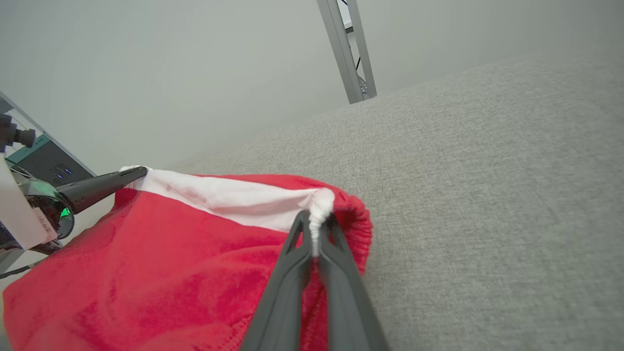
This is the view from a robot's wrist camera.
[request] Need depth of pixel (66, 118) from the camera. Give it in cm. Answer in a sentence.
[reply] The depth at pixel (66, 118) is 74.0 cm.
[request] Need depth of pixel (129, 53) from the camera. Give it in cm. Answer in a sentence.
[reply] The depth at pixel (129, 53) is 57.6 cm.
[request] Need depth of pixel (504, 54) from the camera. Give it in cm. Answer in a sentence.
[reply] The depth at pixel (504, 54) is 46.2 cm.
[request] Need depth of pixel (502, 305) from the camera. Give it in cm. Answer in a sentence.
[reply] The depth at pixel (502, 305) is 8.7 cm.
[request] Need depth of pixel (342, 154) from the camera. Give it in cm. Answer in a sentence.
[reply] The depth at pixel (342, 154) is 20.3 cm.
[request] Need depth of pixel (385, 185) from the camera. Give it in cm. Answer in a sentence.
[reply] The depth at pixel (385, 185) is 15.5 cm.
